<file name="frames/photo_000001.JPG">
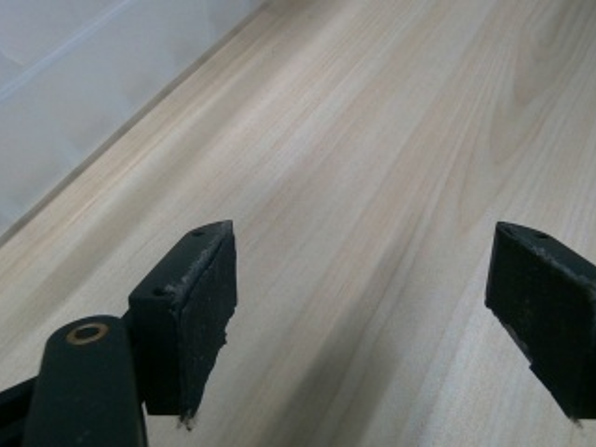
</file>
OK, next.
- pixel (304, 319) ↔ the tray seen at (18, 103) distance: 10.3 cm.
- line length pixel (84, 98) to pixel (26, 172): 2.9 cm.
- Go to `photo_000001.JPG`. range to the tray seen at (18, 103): 11.3 cm.
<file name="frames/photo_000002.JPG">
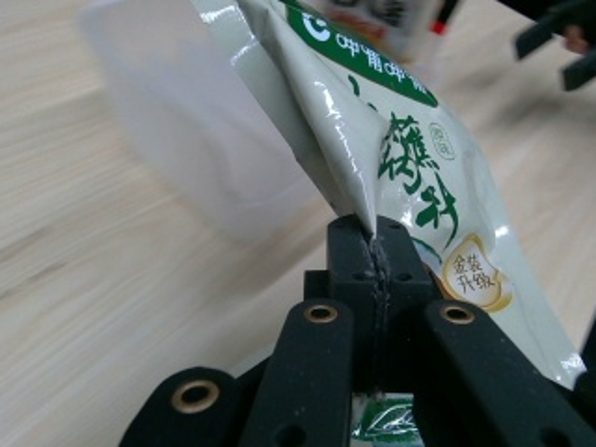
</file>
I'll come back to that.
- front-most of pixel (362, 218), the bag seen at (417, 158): Pixel (362, 218).
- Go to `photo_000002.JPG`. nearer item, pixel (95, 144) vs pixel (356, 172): Pixel (356, 172).
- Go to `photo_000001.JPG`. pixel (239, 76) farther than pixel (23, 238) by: 3.9 cm.
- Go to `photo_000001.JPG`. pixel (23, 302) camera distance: 13.5 cm.
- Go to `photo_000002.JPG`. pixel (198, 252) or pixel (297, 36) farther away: Pixel (198, 252).
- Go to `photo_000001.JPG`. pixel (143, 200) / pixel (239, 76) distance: 7.1 cm.
